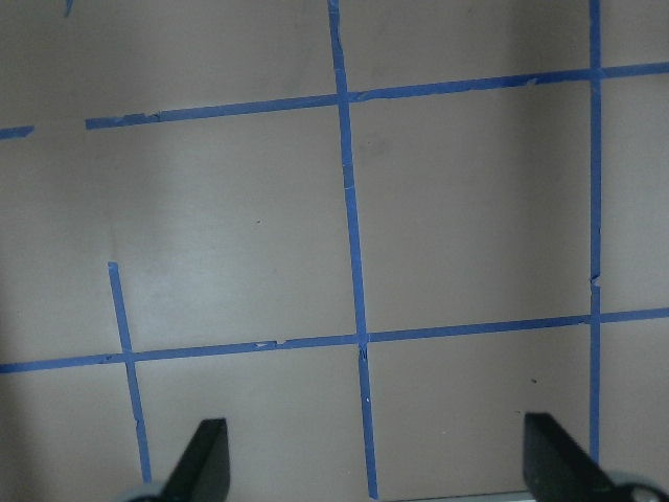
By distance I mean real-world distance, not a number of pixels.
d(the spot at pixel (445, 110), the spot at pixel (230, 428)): 0.392 metres
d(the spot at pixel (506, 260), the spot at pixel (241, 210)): 0.266 metres
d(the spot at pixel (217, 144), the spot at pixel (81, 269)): 0.189 metres
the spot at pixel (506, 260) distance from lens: 0.480 metres
